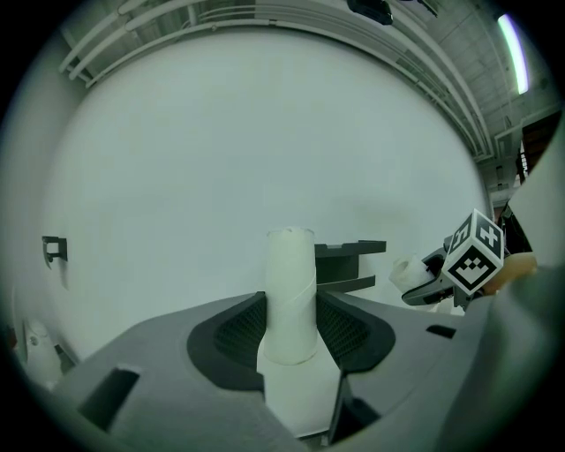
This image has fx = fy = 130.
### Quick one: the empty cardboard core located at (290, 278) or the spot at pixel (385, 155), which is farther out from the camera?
the spot at pixel (385, 155)

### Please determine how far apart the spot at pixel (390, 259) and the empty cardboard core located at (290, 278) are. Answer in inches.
roughly 15 in

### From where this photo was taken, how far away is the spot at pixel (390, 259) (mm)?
roughly 314 mm

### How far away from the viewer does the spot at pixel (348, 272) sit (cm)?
roughly 28 cm

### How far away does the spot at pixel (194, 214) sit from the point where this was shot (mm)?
roughly 247 mm

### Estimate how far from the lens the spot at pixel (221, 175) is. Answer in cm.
roughly 26 cm

